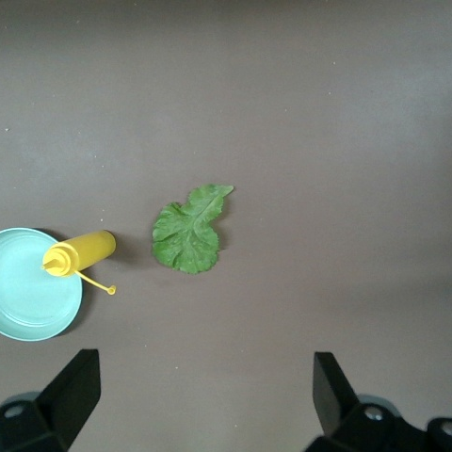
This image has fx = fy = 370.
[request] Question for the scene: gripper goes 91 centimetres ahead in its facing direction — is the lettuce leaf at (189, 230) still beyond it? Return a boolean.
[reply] false
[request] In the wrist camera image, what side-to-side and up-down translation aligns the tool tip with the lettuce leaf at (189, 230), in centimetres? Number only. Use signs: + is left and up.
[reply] [5.7, 0.5]
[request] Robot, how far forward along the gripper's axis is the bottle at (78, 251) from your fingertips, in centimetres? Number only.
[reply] 32.8
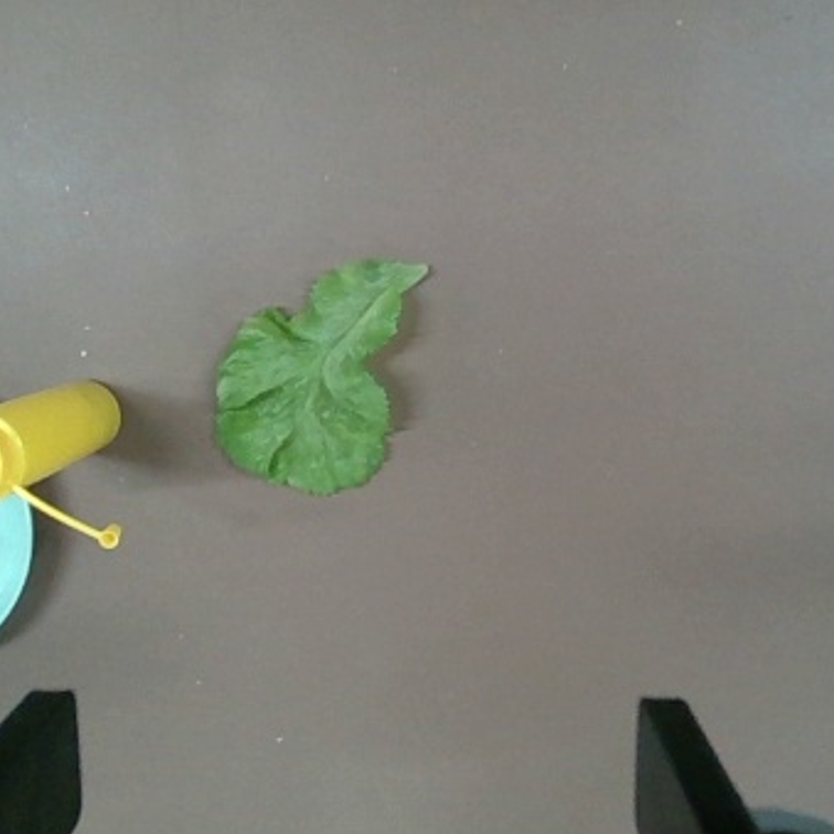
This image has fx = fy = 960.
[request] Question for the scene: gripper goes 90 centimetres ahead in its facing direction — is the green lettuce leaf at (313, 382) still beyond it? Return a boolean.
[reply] false
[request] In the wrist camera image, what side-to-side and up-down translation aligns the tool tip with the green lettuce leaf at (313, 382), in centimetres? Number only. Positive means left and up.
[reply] [5.7, 0.3]
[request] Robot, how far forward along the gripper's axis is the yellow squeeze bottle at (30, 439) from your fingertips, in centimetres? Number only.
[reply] 33.5
